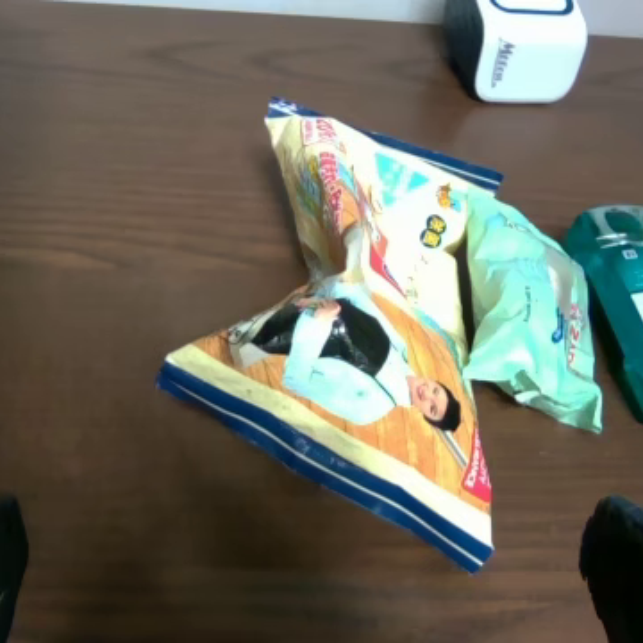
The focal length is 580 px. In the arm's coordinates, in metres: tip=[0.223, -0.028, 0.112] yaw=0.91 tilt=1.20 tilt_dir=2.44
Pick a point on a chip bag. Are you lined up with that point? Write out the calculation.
Chip bag: at (349, 358)
Spot straight below the gripper: below the picture
Error right in the picture ≈ 0.022 m
Error up in the picture ≈ 0.083 m
Picture right, in the arm's axes = (cos(yaw), sin(yaw)) = (cos(0.91), sin(0.91)) = (0.614, 0.790)
Picture up, in the arm's axes = (-sin(yaw), cos(yaw)) = (-0.790, 0.614)
Move = error right * picture right + error up * picture up = 0.022 * (0.614, 0.790) + 0.083 * (-0.790, 0.614) = (-0.052, 0.068) m
New position = tip + move = (0.223, -0.028) + (-0.052, 0.068) = (0.171, 0.040) m
Length of the move = sqrt((-0.052)^2 + 0.068^2) = 0.086 m
Lined up (within 0.02 m)? 0.086 >= 0.02, so no
